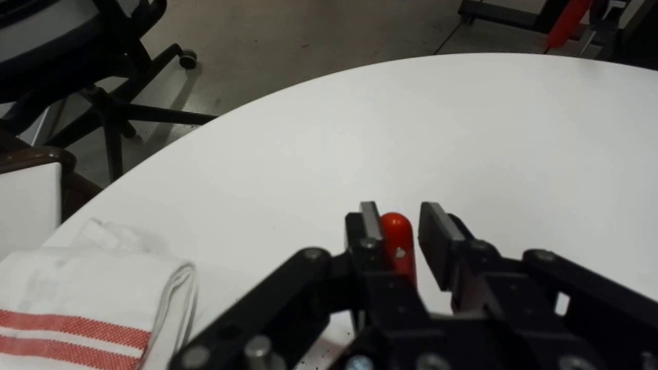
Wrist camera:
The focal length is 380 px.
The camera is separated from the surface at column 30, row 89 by 0.79 metres.
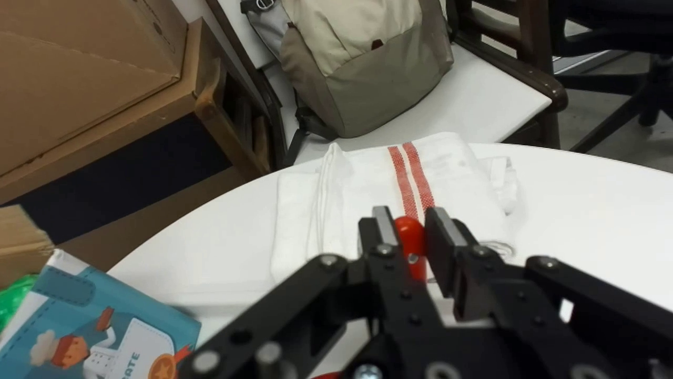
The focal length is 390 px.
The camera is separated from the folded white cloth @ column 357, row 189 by 0.34 metres.
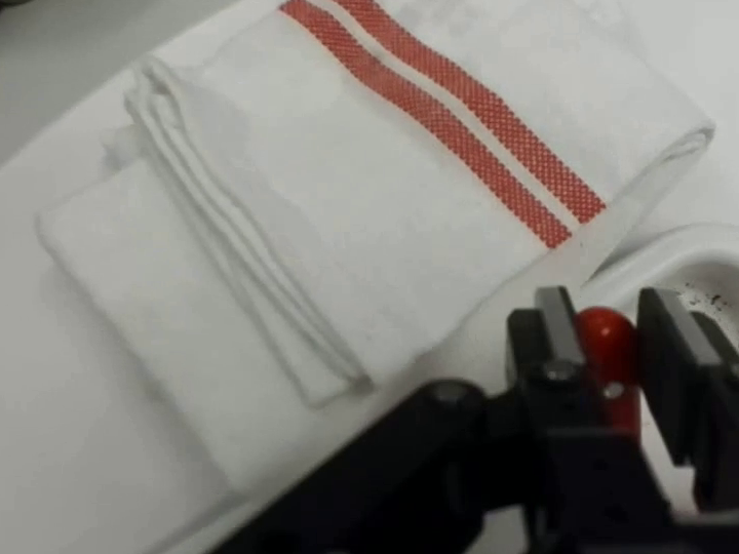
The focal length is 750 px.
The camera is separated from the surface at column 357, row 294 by 0.22 metres.
